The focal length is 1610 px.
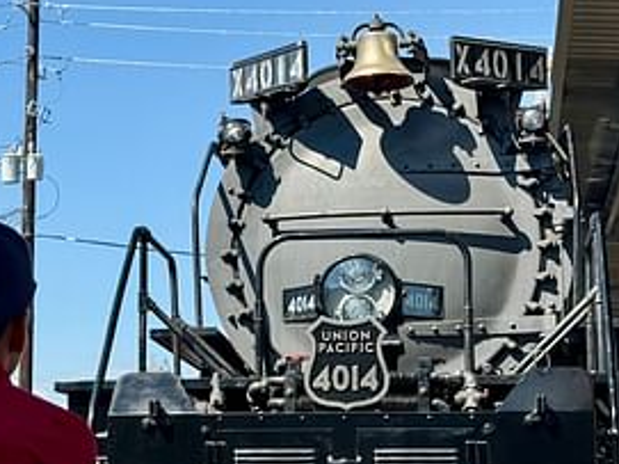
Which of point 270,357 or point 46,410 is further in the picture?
point 270,357

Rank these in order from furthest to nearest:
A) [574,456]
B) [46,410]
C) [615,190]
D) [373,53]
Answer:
[615,190]
[373,53]
[574,456]
[46,410]

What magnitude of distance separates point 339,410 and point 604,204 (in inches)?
464

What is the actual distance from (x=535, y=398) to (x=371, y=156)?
276 centimetres

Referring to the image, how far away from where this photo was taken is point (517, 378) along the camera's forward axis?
7.77 metres

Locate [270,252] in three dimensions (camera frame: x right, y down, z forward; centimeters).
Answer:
(-21, 11, 882)

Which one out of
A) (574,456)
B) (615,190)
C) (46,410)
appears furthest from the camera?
(615,190)

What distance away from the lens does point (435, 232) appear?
28.1 ft

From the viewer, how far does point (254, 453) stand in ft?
22.7

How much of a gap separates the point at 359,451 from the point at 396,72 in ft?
8.26

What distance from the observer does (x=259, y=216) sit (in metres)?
9.34

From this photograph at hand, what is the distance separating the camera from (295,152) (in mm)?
9378

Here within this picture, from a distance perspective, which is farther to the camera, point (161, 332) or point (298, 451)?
point (161, 332)

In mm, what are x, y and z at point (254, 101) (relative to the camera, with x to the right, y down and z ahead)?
(-327, -773, 9605)

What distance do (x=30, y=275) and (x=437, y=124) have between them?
6.81 m

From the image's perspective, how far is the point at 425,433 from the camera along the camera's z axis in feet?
22.1

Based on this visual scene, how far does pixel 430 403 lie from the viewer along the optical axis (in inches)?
286

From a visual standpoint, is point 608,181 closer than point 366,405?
No

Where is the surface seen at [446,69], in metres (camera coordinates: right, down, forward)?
(0.78, -0.93, 9.32)

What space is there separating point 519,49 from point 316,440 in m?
3.00

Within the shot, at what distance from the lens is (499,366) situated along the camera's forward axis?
8.37 m

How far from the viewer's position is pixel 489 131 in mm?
8920

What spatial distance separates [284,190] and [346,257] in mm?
832
